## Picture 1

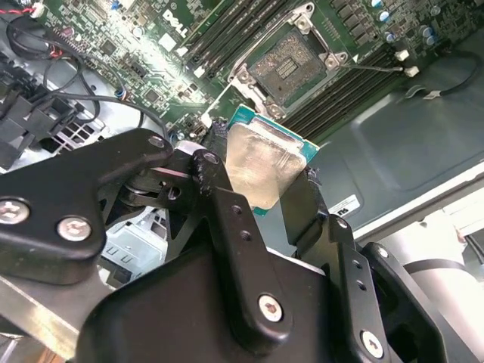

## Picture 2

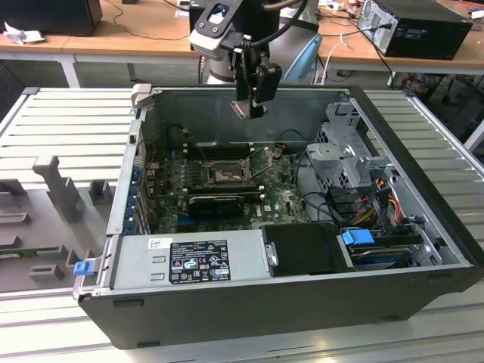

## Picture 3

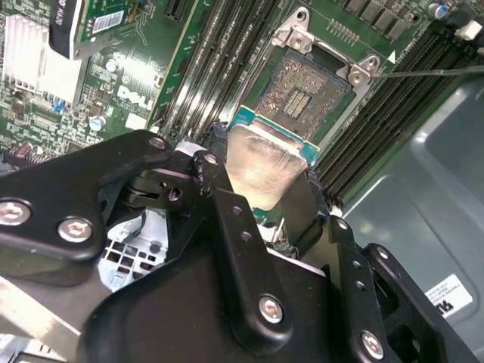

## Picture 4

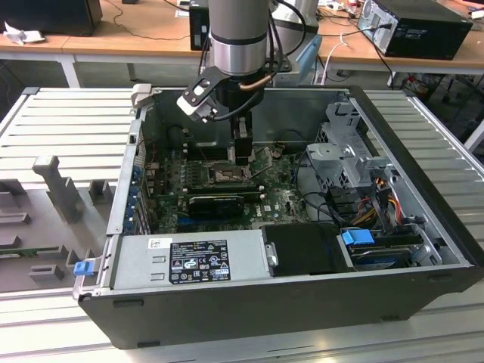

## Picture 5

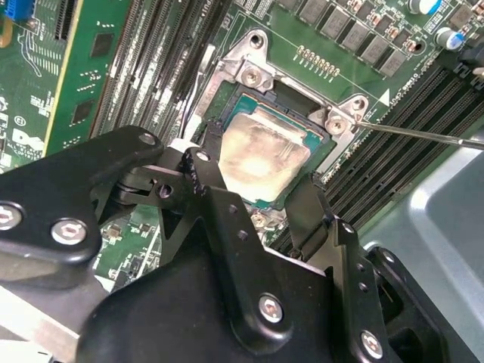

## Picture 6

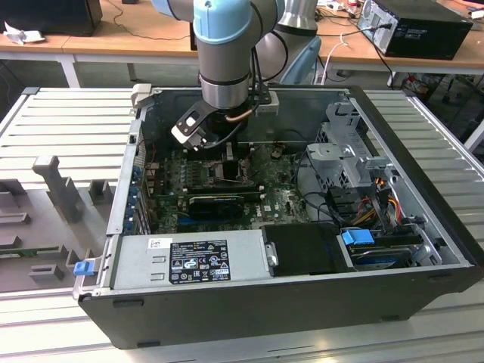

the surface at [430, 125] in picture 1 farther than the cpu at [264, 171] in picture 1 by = 3.9 inches.
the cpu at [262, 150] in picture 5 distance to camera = 5.7 inches.
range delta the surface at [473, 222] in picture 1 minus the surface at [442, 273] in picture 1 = 4.1 inches.
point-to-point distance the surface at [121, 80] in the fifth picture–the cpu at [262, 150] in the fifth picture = 2.8 inches.
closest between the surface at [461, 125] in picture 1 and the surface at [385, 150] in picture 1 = The surface at [461, 125] in picture 1.
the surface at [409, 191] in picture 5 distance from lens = 6.7 inches.
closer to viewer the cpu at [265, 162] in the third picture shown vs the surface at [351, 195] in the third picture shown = The cpu at [265, 162] in the third picture shown.
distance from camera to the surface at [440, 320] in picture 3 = 3.6 inches.
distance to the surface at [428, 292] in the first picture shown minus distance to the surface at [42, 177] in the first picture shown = 10.2 inches.
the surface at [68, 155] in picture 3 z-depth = 3.1 inches.
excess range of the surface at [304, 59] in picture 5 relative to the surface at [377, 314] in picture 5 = 2.0 inches.
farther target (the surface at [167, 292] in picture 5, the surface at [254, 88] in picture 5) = The surface at [254, 88] in picture 5.
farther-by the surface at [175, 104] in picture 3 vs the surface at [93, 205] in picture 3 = 5.4 inches.
